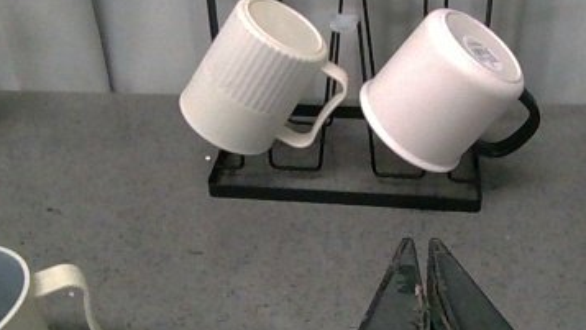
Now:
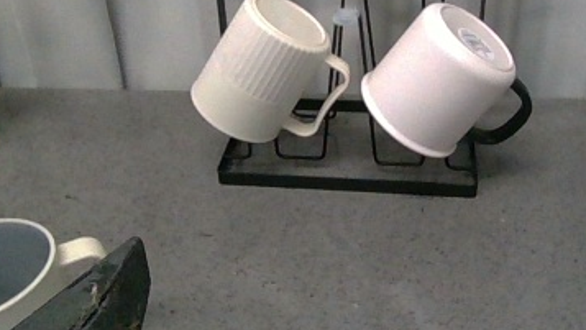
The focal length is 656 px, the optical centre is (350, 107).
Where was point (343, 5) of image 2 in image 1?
[341, 9]
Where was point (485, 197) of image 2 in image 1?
[489, 212]
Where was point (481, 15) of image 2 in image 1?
[487, 21]
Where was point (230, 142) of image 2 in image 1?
[221, 152]
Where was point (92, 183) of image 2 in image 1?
[76, 194]
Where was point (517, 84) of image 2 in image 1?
[525, 95]
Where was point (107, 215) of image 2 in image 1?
[91, 231]
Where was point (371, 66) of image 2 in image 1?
[370, 72]
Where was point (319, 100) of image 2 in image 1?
[315, 107]
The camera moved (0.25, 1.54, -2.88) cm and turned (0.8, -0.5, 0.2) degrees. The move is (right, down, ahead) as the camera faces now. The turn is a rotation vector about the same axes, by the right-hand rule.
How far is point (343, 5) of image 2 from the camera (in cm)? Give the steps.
In image 1: (341, 9)
Lens distortion: small
Corrected for the turn = (341, 9) rotated by (-0.8, 0.5, -0.2) degrees = (346, 18)
Shift in y = 18 - 5 = 13 px
Pixels from centre = 18 - 107 = -89 px
Depth = (focal length * move down - pixels from centre * move ahead) / shift = (656 * 1.54 - (-89) * (-2.88)) / 13 = (1010.24 - 256.32) / 13 = 753.92 / 13 = 58.0 cm
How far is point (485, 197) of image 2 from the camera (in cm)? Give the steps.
In image 1: (489, 212)
Lens distortion: small
Corrected for the turn = (489, 212) rotated by (-0.8, 0.5, -0.2) degrees = (496, 221)
Shift in y = 221 - 197 = 24 px
Pixels from centre = 221 - 107 = 114 px
Depth = (focal length * move down - pixels from centre * move ahead) / shift = (656 * 1.54 - 114 * (-2.88)) / 24 = (1010.24 - (-328.32)) / 24 = 1338.56 / 24 = 55.8 cm
